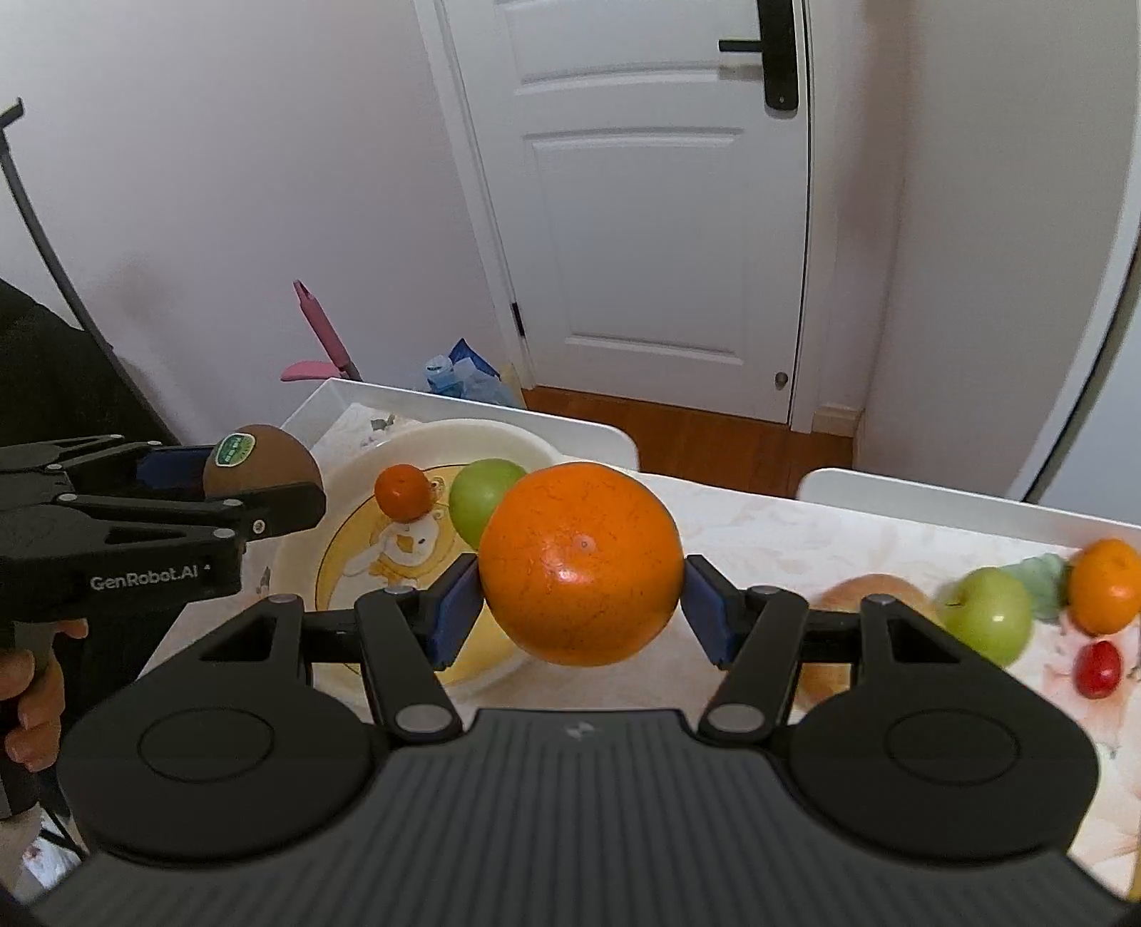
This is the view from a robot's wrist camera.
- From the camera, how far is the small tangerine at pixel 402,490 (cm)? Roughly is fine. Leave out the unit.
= 32
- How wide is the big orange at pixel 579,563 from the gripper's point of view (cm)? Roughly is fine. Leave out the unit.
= 5
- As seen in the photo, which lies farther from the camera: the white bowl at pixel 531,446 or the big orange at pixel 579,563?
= white bowl
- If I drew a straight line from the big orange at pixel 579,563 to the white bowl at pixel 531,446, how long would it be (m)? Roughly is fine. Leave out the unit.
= 0.22
